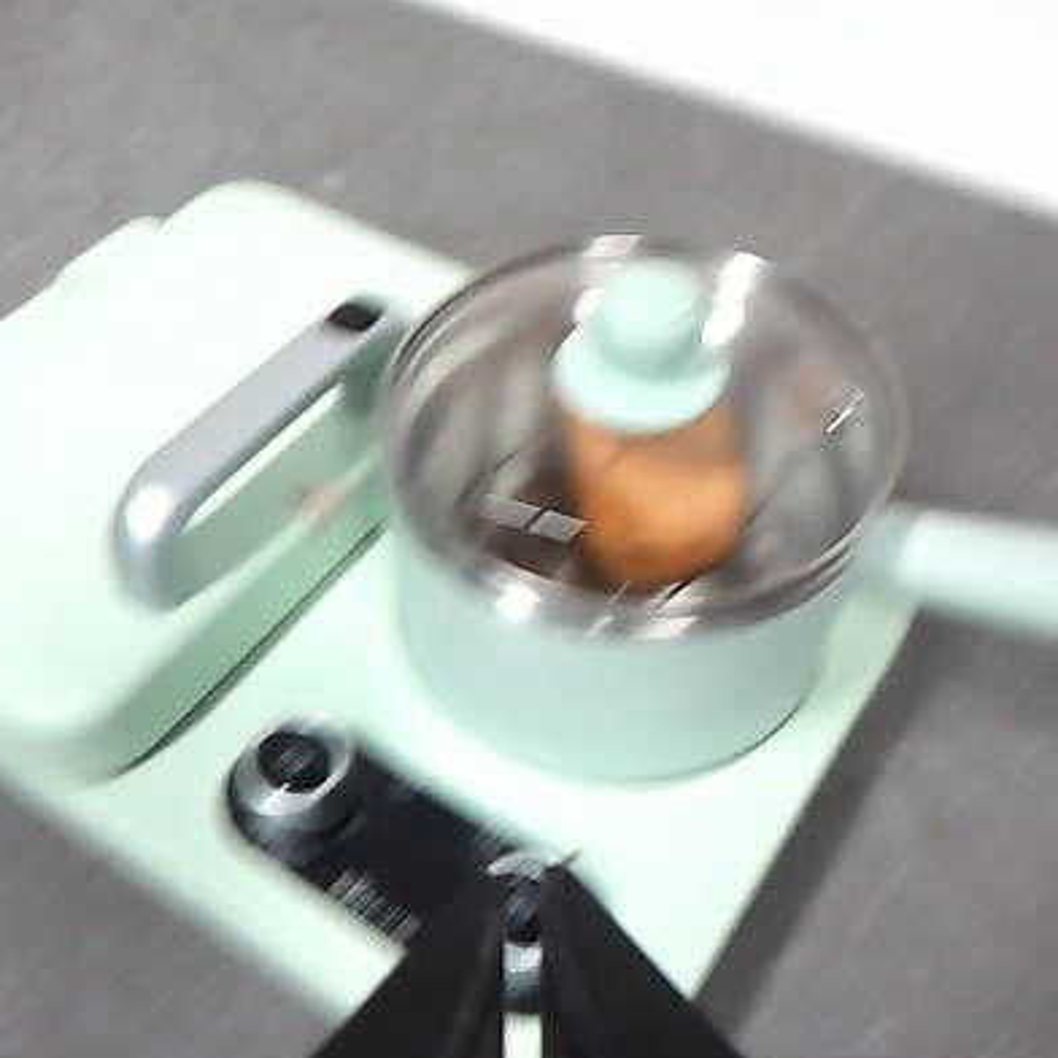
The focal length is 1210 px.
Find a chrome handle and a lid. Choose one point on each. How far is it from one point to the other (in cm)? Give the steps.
Chrome handle: at (206, 454), depth ≈ 38.2 cm
Lid: at (632, 338), depth ≈ 33.5 cm
Difference across the image ≈ 13.2 cm
Depth difference = 38.2 - 33.5 = 4.7 cm
Total distance = √(difference across the image² + depth difference²) = √(13.2² + 4.7²) = 14.0 cm
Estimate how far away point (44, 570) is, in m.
0.401
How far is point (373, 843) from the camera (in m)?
0.375
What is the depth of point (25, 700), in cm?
37.4
